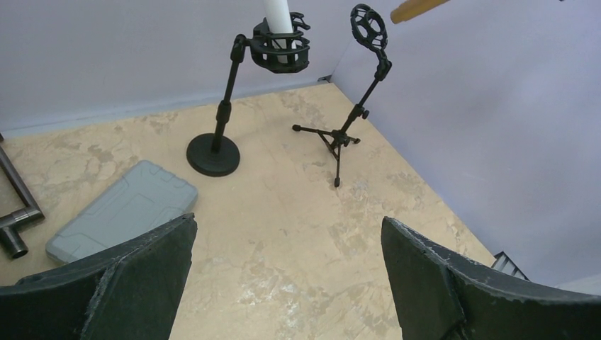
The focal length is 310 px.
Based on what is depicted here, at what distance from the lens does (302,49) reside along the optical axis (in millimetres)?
435

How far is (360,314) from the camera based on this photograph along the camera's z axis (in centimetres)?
55.4

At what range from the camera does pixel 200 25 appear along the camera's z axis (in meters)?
0.596

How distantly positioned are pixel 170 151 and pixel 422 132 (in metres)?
0.658

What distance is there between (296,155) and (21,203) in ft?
1.656

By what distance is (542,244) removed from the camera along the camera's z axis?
2.360 feet

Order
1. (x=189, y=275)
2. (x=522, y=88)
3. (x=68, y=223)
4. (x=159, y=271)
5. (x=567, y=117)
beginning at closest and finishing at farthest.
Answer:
(x=159, y=271), (x=68, y=223), (x=189, y=275), (x=567, y=117), (x=522, y=88)

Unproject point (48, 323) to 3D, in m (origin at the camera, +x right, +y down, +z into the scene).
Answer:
(-0.051, 0.030, 0.060)

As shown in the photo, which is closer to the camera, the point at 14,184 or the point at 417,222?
the point at 14,184

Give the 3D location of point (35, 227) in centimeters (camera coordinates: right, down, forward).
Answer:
(-39.8, 8.1, 44.3)

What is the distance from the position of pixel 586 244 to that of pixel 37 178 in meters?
1.070

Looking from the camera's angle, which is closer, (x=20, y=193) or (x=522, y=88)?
(x=20, y=193)

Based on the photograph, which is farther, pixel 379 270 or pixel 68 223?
pixel 379 270

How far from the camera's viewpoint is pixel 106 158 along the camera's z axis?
0.552 metres

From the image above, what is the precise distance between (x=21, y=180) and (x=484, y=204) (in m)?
0.964

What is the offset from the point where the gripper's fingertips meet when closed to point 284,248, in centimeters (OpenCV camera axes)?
(-3.1, 12.0, 42.9)

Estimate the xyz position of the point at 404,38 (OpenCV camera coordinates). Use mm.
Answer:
(269, -364, 822)

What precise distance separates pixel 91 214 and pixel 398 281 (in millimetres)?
471

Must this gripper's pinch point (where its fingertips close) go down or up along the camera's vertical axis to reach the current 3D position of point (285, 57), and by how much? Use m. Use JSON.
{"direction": "up", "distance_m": 0.186}

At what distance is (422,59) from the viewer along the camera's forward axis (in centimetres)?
80.2

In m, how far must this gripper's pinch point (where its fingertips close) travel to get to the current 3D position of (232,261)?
0.415

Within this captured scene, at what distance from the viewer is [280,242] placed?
582mm

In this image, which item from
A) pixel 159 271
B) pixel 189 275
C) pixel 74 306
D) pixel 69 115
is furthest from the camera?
pixel 69 115

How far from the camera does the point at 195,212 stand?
55.3cm

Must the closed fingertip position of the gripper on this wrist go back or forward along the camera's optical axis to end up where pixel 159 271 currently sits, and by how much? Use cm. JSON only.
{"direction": "back", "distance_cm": 4.2}

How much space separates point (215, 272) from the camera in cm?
50.3

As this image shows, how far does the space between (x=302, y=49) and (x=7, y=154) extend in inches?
20.00
